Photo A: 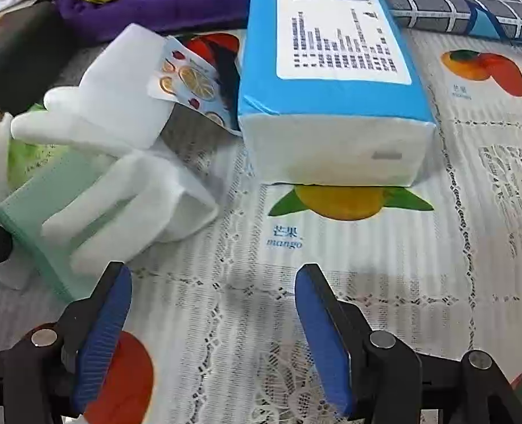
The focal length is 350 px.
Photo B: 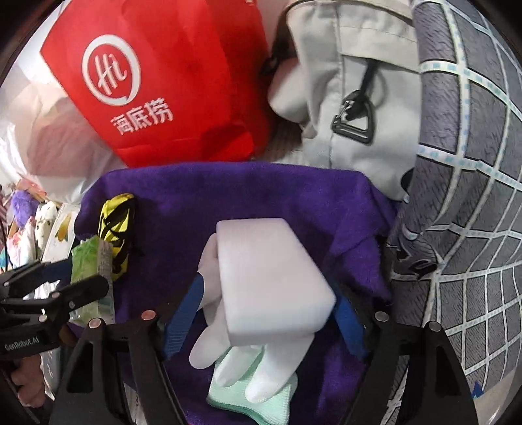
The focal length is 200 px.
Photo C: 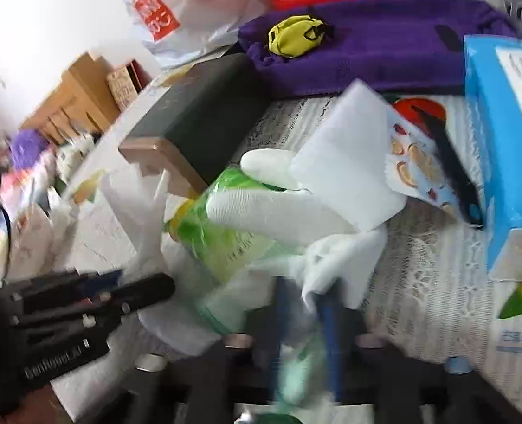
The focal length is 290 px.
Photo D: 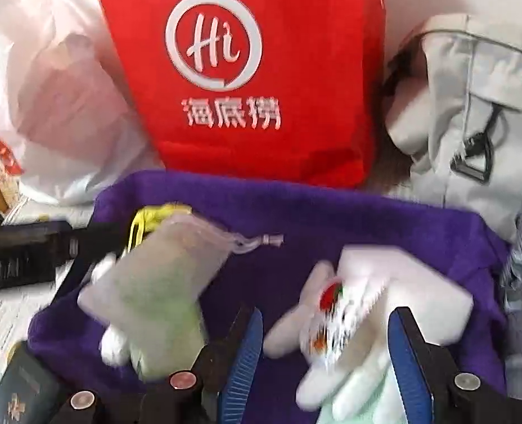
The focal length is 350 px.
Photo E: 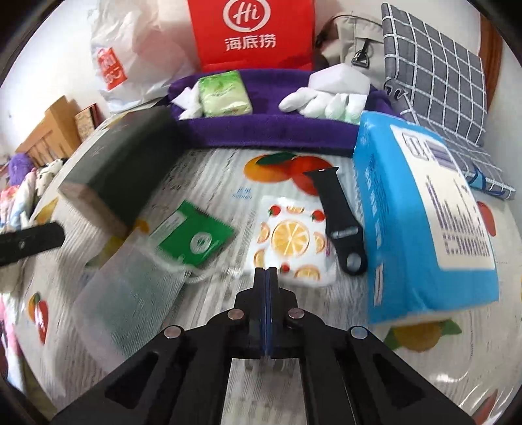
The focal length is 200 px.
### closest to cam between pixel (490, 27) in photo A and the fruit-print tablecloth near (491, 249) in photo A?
fruit-print tablecloth near (491, 249) in photo A

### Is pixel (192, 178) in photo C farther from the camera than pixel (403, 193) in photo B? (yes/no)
yes

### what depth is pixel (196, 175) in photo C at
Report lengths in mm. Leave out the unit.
210

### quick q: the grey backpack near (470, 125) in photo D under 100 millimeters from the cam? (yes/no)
no

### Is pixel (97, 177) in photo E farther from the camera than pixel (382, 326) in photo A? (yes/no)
no

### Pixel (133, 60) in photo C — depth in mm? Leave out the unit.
749

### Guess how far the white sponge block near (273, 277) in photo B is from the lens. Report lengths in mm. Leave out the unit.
95

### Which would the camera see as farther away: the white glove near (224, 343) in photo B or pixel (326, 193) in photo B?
pixel (326, 193) in photo B

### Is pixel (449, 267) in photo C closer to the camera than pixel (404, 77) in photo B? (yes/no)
no

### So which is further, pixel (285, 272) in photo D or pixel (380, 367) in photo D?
pixel (285, 272) in photo D

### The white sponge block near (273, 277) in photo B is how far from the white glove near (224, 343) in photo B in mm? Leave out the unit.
59

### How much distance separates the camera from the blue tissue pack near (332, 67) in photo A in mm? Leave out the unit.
148

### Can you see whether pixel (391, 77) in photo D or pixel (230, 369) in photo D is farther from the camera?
pixel (391, 77) in photo D

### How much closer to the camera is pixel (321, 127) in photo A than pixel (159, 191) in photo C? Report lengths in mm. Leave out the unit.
35

